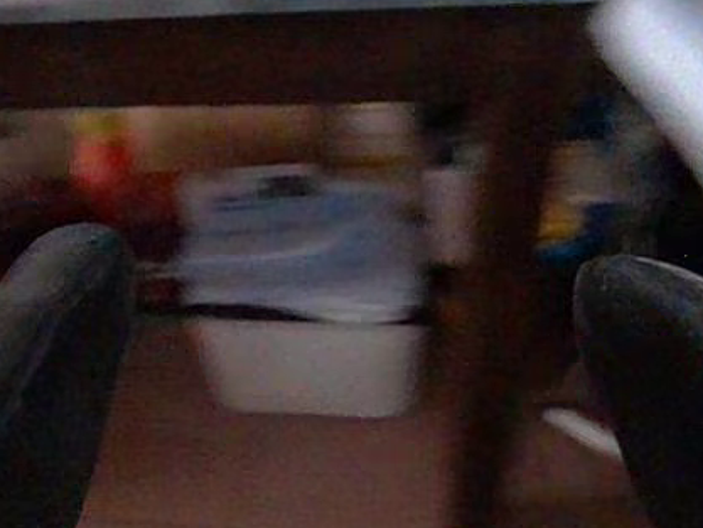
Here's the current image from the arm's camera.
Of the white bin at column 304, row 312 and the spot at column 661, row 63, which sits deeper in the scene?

the white bin at column 304, row 312

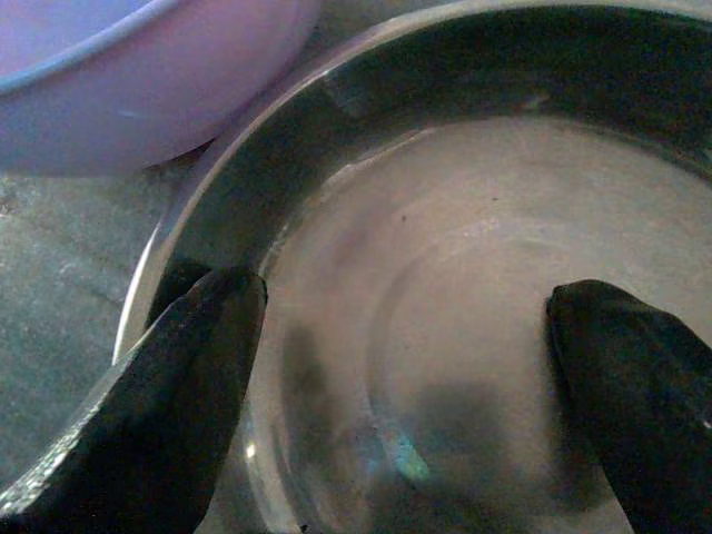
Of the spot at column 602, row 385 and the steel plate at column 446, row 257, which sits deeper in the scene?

the steel plate at column 446, row 257

